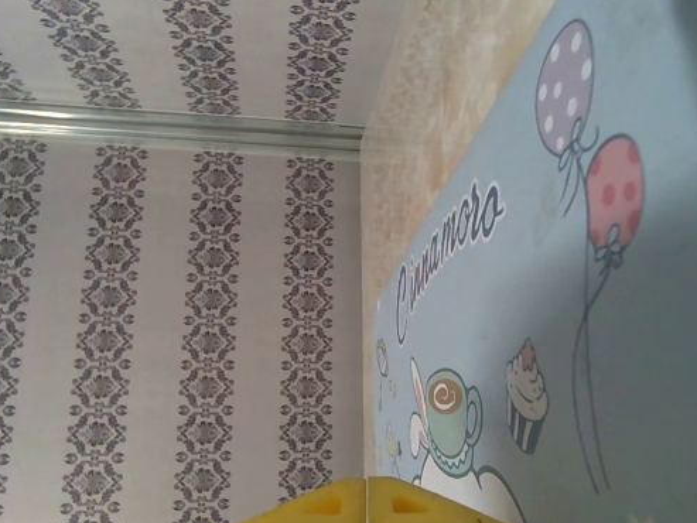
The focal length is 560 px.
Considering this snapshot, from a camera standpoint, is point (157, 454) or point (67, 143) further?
point (67, 143)

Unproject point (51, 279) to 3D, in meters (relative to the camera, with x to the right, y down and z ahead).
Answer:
(-0.396, 0.024, 0.752)

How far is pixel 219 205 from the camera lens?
812 mm

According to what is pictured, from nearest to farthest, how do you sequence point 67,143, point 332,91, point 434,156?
point 434,156
point 332,91
point 67,143

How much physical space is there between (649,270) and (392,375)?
0.386 feet

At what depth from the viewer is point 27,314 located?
0.735m

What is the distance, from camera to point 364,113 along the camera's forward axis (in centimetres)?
80.2

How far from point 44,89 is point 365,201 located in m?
0.446

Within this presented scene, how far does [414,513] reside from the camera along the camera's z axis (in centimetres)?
7.6

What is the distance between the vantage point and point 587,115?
0.071 meters

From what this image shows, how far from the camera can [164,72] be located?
0.717 m

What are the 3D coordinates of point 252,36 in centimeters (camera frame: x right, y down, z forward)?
(-10.8, -25.5, 64.9)

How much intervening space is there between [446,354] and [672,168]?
0.074m

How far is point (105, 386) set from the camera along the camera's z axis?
2.376 feet

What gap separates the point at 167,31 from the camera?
0.643 metres

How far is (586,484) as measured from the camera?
6.7 cm

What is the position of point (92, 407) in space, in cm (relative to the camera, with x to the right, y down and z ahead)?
(-33.0, 18.9, 71.5)

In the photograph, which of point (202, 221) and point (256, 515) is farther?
point (202, 221)

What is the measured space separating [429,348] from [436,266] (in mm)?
20

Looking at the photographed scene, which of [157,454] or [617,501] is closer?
[617,501]

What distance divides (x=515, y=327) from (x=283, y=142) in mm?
774

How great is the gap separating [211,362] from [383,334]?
0.612 metres

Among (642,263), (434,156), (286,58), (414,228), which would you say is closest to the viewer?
(642,263)
